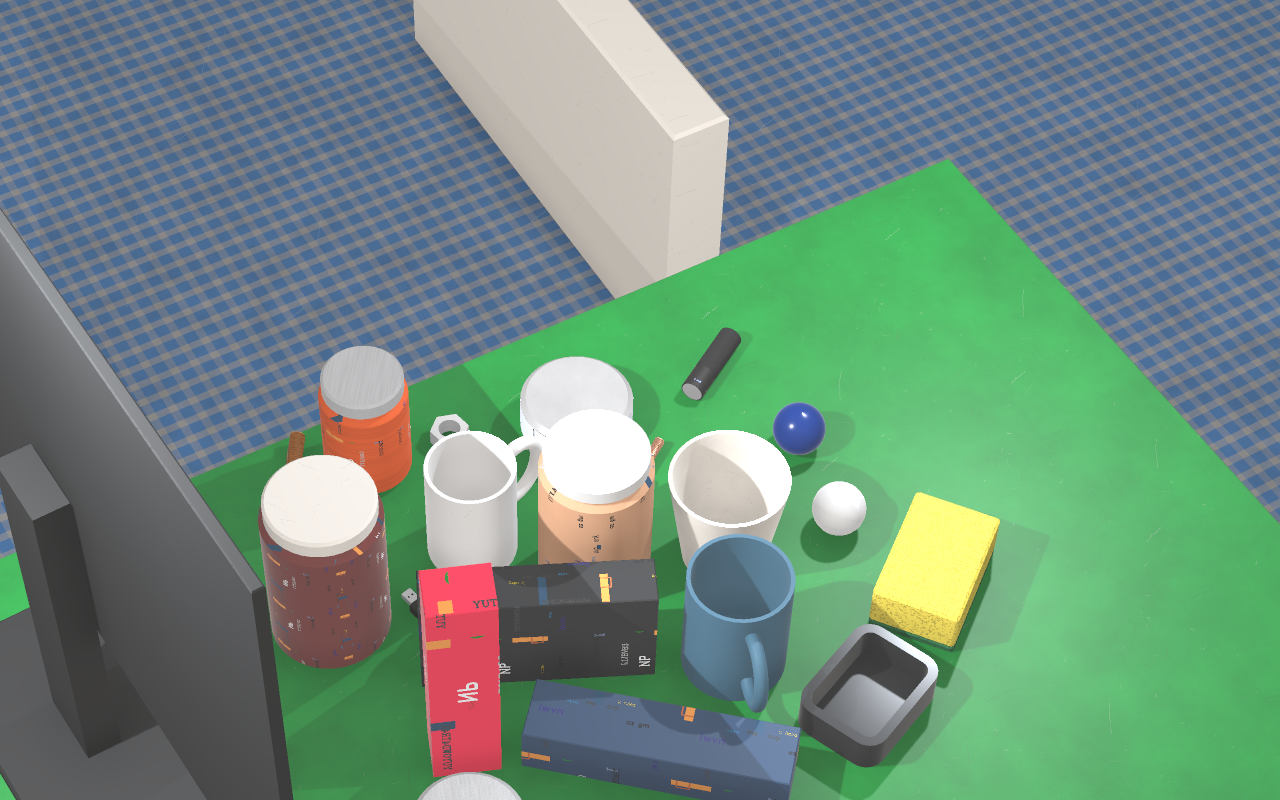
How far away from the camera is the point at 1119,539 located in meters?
2.044

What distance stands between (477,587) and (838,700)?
31.5 centimetres

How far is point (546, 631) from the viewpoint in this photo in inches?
74.91

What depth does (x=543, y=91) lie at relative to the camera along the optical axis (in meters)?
3.381

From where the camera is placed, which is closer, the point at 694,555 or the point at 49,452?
the point at 49,452

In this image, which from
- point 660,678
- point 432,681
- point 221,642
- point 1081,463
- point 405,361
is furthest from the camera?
point 405,361

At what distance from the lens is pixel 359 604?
6.227ft

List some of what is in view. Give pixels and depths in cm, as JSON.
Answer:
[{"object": "ball", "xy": [839, 508], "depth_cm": 200.9}, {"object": "jar", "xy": [325, 561], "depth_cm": 185.1}]

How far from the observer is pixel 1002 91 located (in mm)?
3700

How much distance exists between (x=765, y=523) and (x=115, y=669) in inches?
18.38

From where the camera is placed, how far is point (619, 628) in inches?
75.09

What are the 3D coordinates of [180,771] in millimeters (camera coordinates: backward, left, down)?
(-1882, 313, 253)

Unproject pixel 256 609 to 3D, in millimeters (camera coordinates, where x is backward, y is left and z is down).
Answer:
(-1393, 193, 106)

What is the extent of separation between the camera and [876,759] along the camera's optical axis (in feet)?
6.256

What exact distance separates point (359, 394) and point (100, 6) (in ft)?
6.336

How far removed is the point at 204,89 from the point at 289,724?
188.1 centimetres

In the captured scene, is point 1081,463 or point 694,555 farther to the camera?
point 1081,463

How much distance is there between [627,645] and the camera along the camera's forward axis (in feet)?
6.313
